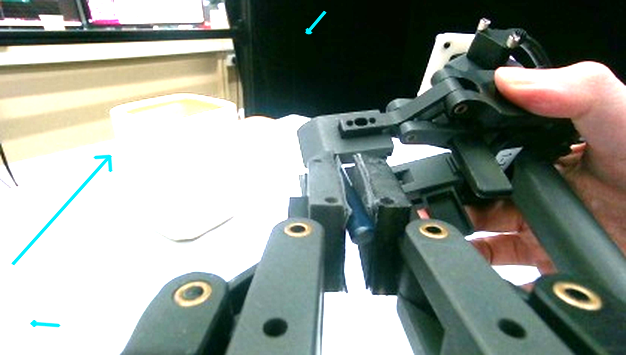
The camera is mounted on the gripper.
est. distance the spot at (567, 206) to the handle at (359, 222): 0.11 metres
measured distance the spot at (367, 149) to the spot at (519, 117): 0.07 metres
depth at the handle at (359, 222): 0.09 metres
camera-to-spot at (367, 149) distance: 0.14 metres
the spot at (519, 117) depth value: 0.14 metres
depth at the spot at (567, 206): 0.14 metres
